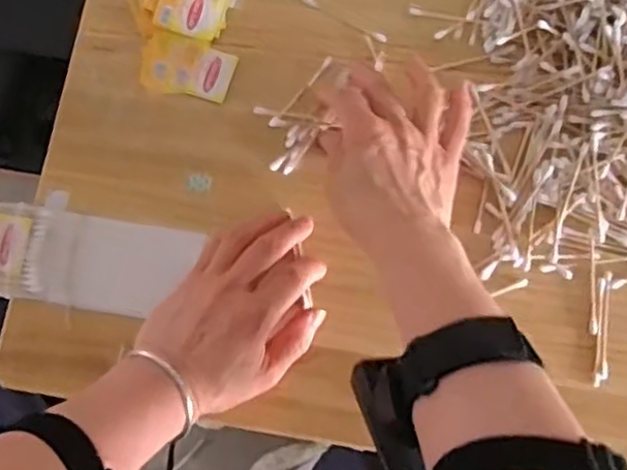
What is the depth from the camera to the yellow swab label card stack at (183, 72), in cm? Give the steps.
Edge pixels: (141, 53), (231, 80)
Real size across the line of sight: about 7.5 cm
Apparent size = sqrt((231 - 141)^2 + (80 - 53)^2) = 94 px
Focal length: about 670 px
Depth = focal length * real size / apparent size = 670 * 7.5 / 94 = 53.5 cm
